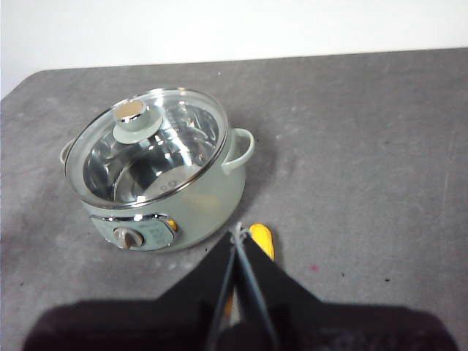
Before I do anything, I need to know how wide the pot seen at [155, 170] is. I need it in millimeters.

That'd be about 219mm.

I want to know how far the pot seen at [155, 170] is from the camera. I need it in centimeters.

57.1cm from the camera.

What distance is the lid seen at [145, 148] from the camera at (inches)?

Somewhere near 21.5in.

